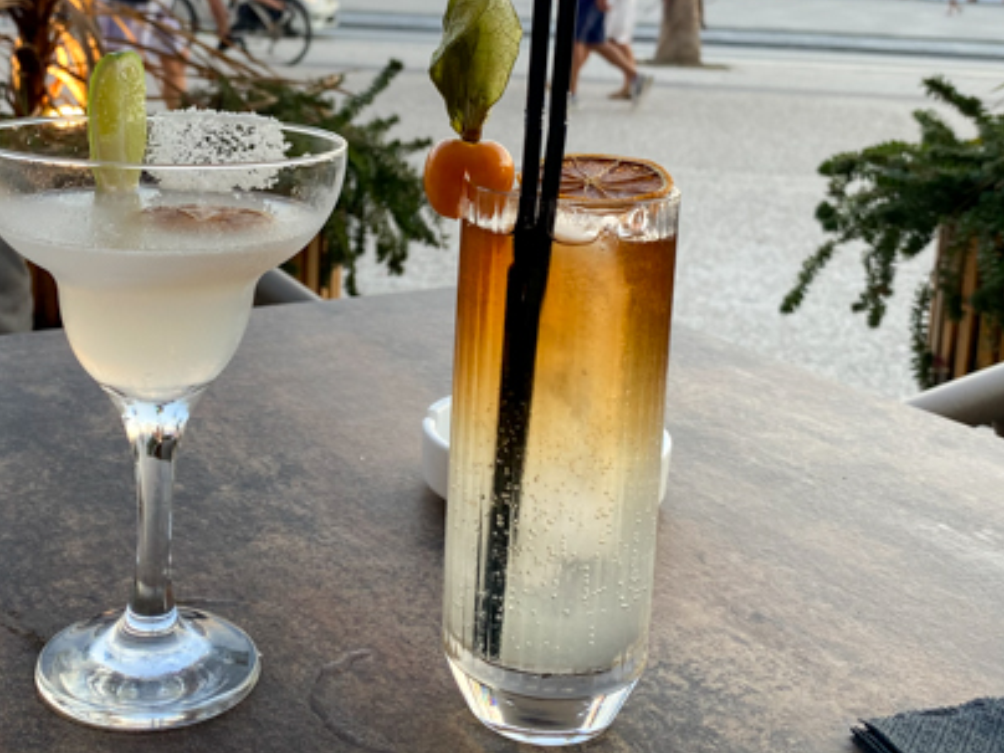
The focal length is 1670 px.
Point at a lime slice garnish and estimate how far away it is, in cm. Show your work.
Location: (118, 120)
Endpoints: (118, 190), (120, 50)
Size in pixels = √((120 - 118)² + (190 - 50)²) = 140 px
Real size ≈ 3.7 cm
Depth = focal length × real size / size in pixels = 1670 × 3.7 / 140 = 44.1 cm
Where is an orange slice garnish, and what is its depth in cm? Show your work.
Location: (612, 180)
Endpoints: (560, 182), (672, 182)
Size in pixels = 672 - 560 = 112 px
Real size ≈ 3.0 cm
Depth = focal length × real size / size in pixels = 1670 × 3.0 / 112 = 44.7 cm
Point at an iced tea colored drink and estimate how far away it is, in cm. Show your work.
Location: (565, 460)
Endpoints: (530, 739), (590, 157)
Size in pixels = √((590 - 530)² + (739 - 157)²) = 585 px
Real size ≈ 15.4 cm
Depth = focal length × real size / size in pixels = 1670 × 15.4 / 585 = 44.0 cm
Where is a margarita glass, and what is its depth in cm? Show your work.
Location: (152, 349)
Endpoints: (142, 726), (162, 115)
Size in pixels = √((162 - 142)² + (726 - 115)²) = 611 px
Real size ≈ 17.1 cm
Depth = focal length × real size / size in pixels = 1670 × 17.1 / 611 = 46.7 cm
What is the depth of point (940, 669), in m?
0.490
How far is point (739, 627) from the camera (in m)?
0.513
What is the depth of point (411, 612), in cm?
51.3
